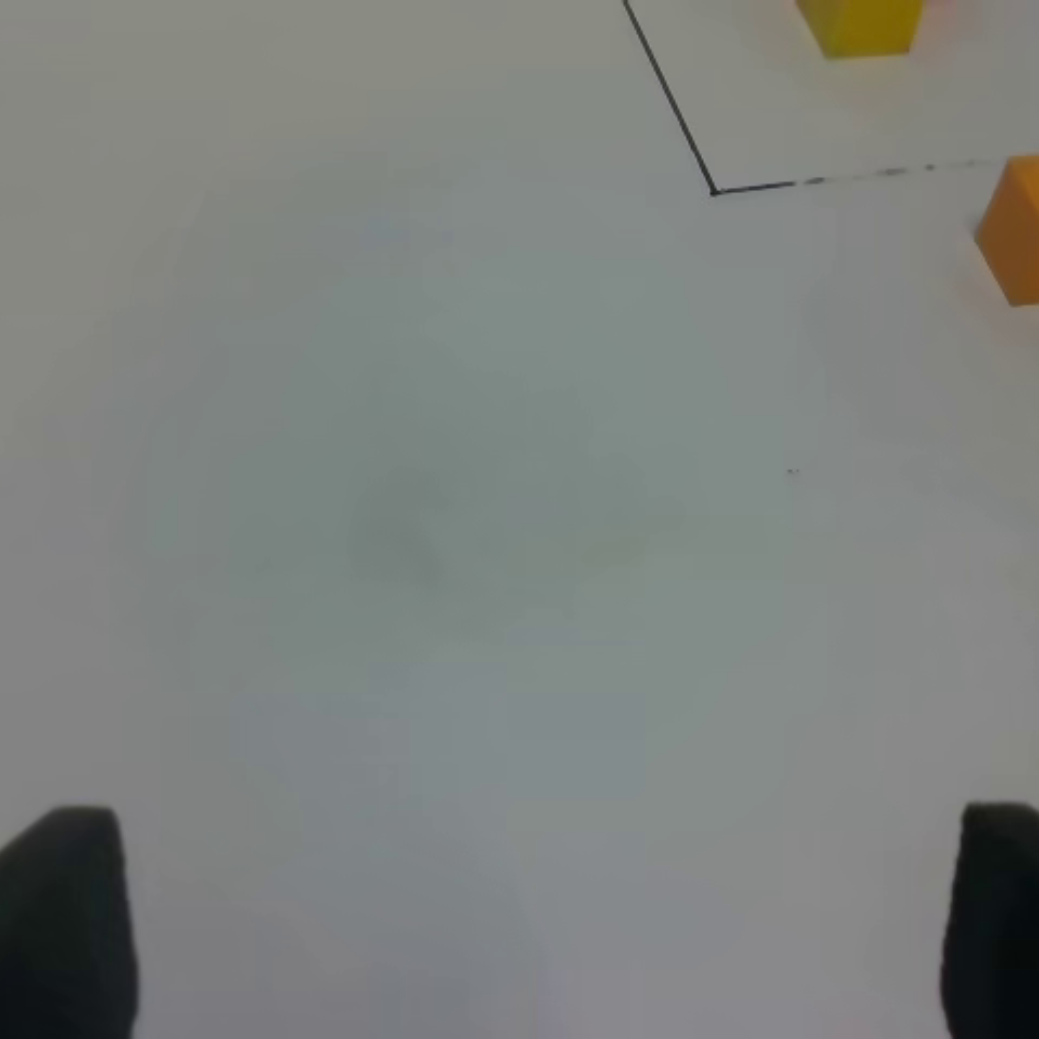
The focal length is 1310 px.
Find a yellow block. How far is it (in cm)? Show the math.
Position in the image: (860, 42)
Edge pixels: (812, 29), (914, 29)
Span in pixels = 914 - 812 = 102 px
Physical span: about 4.3 cm
Depth = focal length * physical span / span in pixels = 1310 * 4.3 / 102 = 55.2 cm
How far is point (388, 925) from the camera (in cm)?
35.4
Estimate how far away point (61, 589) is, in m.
0.417
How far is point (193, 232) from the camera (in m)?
0.514
